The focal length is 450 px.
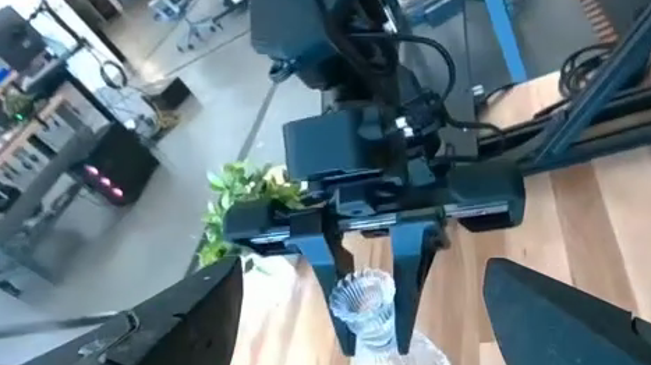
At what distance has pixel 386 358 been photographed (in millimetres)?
265

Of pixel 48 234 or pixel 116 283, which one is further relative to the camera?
pixel 48 234

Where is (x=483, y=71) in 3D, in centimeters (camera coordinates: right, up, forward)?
(72.1, 50.5, 209.1)

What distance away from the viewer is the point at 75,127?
374.4 centimetres

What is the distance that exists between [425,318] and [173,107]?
4415 millimetres

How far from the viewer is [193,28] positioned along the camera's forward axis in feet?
17.367

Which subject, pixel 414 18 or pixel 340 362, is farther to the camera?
pixel 414 18

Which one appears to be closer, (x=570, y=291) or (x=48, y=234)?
(x=570, y=291)

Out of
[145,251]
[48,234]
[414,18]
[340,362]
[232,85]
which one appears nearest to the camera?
[340,362]

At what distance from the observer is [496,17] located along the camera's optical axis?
146.0 centimetres

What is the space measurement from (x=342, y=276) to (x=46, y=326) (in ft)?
10.629

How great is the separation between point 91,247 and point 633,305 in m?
3.581

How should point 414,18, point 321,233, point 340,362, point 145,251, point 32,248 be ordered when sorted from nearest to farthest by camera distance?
point 321,233 → point 340,362 → point 414,18 → point 145,251 → point 32,248

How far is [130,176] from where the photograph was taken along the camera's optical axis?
3519 mm

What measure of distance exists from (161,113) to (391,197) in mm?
4418

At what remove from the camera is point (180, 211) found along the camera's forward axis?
3.003m

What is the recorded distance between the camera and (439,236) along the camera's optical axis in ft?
0.864

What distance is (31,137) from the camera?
3.382 meters

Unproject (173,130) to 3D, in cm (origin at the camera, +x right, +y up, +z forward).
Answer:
(-141.4, 48.2, 422.9)

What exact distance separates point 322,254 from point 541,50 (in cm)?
214.9

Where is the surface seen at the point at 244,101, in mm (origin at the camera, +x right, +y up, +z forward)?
(-670, 671, 3781)

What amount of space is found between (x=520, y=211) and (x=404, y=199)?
0.218ft

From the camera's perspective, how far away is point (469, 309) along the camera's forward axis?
0.451m
